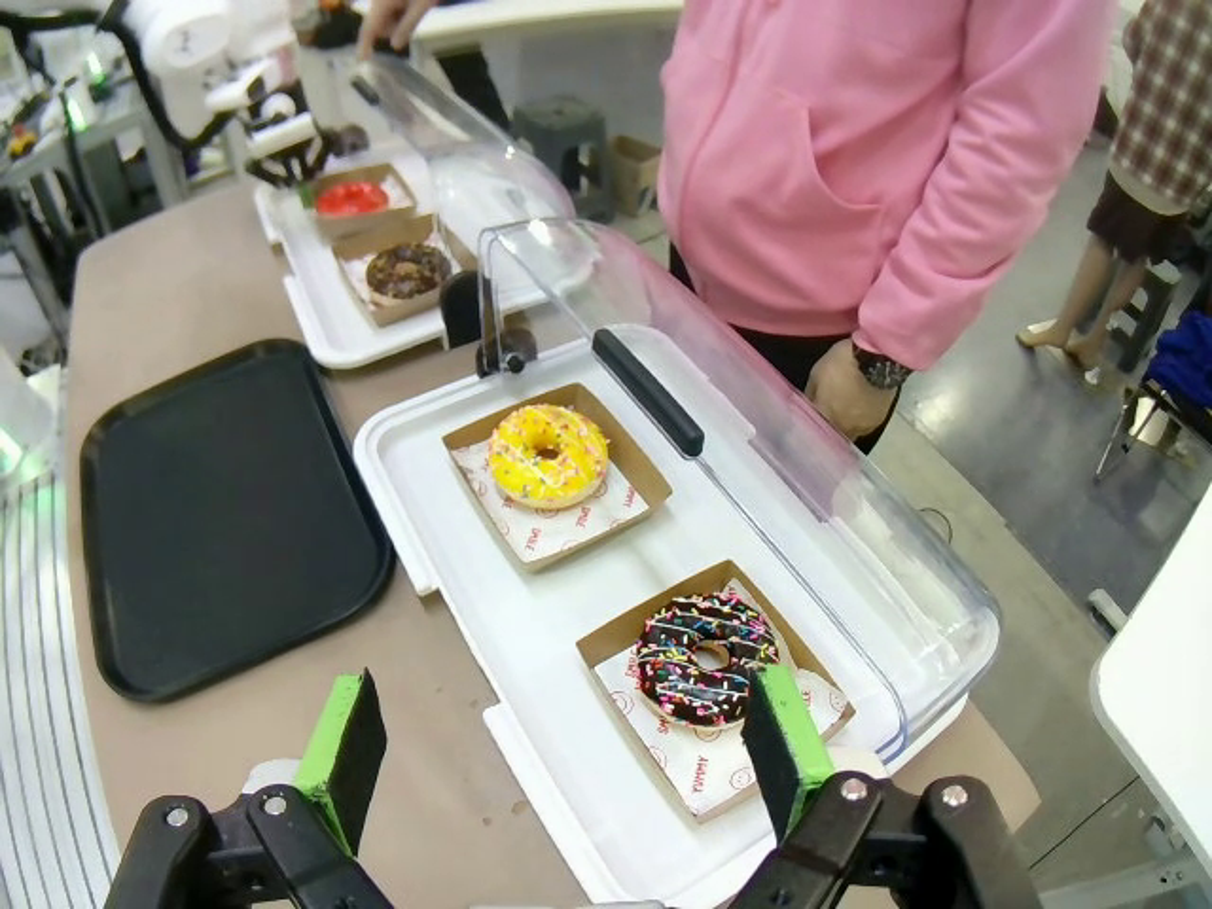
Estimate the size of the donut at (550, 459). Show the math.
Physical span: about 9.1 cm
Opposite edges: (489, 456), (606, 456)
Span in pixels = 606 - 489 = 117 px
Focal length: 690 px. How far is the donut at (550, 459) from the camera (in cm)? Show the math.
Distance = focal length * physical span / span in pixels = 690 * 9.1 / 117 = 53.7 cm
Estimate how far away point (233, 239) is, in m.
0.79
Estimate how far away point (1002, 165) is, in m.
0.41
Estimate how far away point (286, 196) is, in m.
0.84
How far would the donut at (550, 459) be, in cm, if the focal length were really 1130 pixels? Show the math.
Distance = focal length * physical span / span in pixels = 1130 * 9.1 / 117 = 87.9 cm
